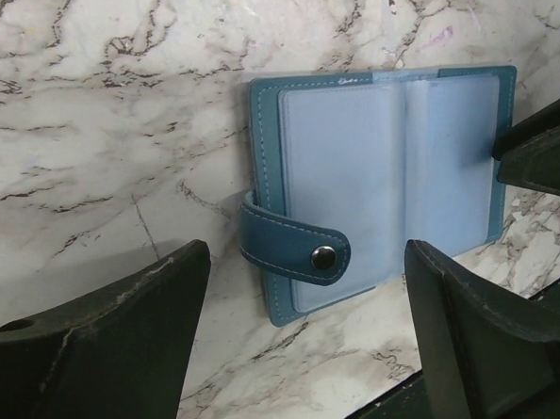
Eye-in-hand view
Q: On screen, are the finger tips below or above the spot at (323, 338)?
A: In the picture, the finger tips are above the spot at (323, 338).
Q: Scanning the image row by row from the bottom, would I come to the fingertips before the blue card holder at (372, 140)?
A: Yes.
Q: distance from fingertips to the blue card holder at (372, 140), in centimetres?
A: Around 5.9 cm to the blue card holder at (372, 140).
